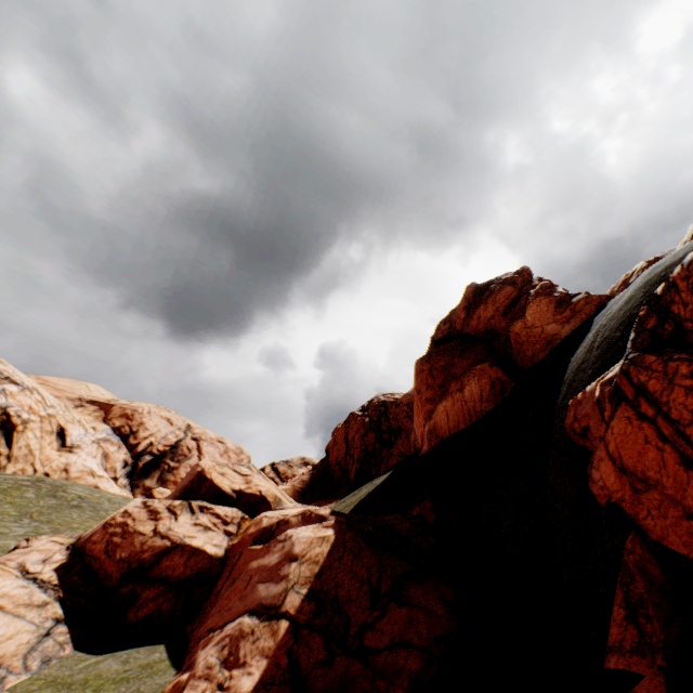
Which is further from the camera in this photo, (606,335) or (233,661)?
(606,335)

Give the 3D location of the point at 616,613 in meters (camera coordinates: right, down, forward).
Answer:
(4.15, 4.10, 5.32)

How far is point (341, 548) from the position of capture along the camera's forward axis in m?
10.5

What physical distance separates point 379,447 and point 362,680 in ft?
99.7

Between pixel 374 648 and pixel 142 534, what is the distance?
1071 centimetres

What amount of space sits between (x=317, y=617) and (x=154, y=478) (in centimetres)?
5666

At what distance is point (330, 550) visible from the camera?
34.3ft

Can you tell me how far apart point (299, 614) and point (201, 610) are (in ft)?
18.9

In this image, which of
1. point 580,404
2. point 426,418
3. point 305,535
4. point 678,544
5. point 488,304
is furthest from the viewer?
point 426,418

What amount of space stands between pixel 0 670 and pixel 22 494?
23.7 metres

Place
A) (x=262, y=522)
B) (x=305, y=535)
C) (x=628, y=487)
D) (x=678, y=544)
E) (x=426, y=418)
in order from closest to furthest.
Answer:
(x=678, y=544), (x=628, y=487), (x=305, y=535), (x=262, y=522), (x=426, y=418)

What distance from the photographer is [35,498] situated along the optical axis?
2630 cm

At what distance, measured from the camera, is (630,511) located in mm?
5809

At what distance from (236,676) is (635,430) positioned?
9.26 m

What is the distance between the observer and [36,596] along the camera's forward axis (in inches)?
456

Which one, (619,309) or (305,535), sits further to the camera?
(305,535)

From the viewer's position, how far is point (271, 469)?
67562 millimetres

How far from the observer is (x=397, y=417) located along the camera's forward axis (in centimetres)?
3909

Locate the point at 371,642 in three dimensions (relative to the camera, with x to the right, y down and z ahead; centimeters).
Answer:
(58, 674, 789)

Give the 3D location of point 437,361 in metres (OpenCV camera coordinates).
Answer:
(5.75, 0.92, 21.77)

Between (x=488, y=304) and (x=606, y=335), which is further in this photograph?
(x=488, y=304)

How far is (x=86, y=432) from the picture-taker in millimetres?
47031

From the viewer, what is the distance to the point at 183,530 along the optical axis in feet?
47.1
